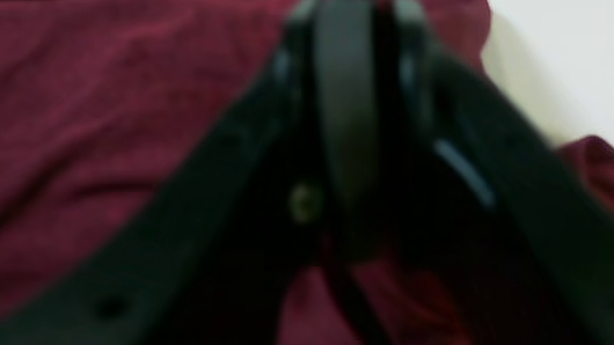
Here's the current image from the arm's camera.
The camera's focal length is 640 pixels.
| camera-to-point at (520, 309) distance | 2.8 inches |
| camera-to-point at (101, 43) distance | 10.9 inches |
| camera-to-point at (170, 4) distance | 11.0 inches |
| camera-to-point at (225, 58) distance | 10.5 inches |
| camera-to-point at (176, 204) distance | 3.0 inches |
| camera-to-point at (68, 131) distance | 10.4 inches |
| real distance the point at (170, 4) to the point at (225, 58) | 1.5 inches |
